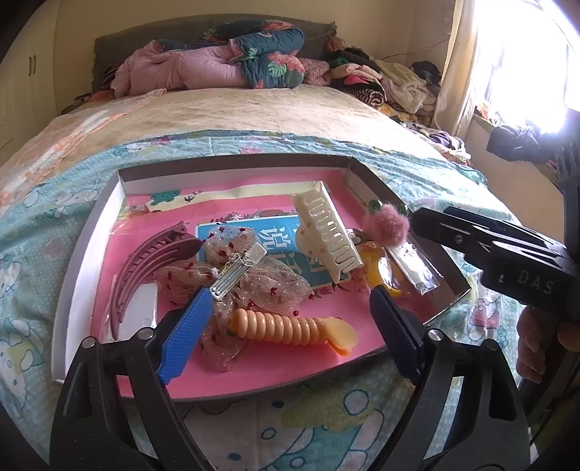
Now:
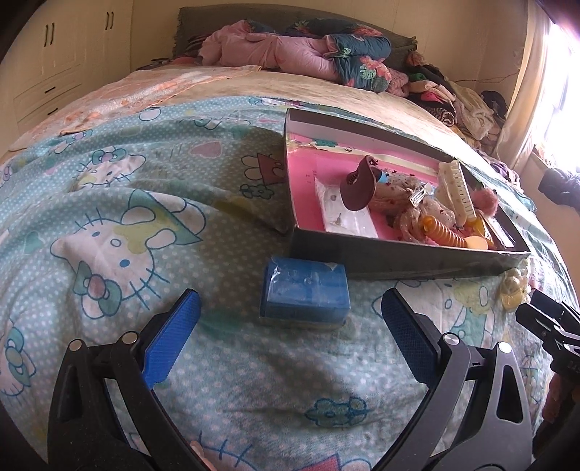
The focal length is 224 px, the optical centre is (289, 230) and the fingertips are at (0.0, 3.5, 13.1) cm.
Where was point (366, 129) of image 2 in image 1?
[215, 162]
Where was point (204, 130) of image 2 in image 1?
[55, 220]
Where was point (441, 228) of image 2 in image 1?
[258, 326]
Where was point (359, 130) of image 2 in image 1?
[207, 167]
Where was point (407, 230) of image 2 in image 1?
[210, 335]
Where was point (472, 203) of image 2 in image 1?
[355, 241]
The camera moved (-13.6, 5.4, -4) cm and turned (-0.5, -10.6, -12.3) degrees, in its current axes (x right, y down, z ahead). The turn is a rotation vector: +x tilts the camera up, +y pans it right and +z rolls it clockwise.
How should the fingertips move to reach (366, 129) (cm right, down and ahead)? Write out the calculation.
In image 1: (215, 162)
Lens distortion: too large to triangulate
Estimated depth ~ 28.6 cm
Right of the camera ~ 11.1 cm
Down from the camera ~ -14.5 cm
From the fingertips = (right, down, depth) - fingertips = (11.1, -14.5, 28.6) - (0.0, 3.5, 13.1) = (11.1, -18.0, 15.5) cm
If I closed now, would that point be between the fingertips? no
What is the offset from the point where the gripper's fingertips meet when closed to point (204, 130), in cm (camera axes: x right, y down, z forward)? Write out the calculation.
In image 1: (55, 220)
Lens distortion: too large to triangulate
Estimated depth ~ 24.3 cm
Right of the camera ~ -10.5 cm
Down from the camera ~ -12.4 cm
From the fingertips = (right, down, depth) - fingertips = (-10.5, -12.4, 24.3) - (0.0, 3.5, 13.1) = (-10.5, -15.9, 11.2) cm
If I closed now, would that point be between the fingertips? no
